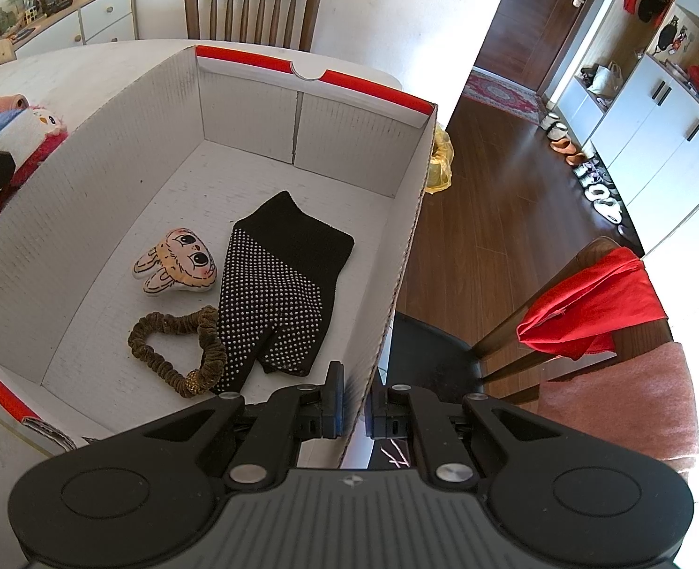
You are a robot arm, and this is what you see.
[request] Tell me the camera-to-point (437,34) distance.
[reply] 90.2 cm
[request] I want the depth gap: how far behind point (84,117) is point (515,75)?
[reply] 193.6 cm
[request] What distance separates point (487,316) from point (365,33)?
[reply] 103.7 cm
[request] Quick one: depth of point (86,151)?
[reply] 16.3 cm
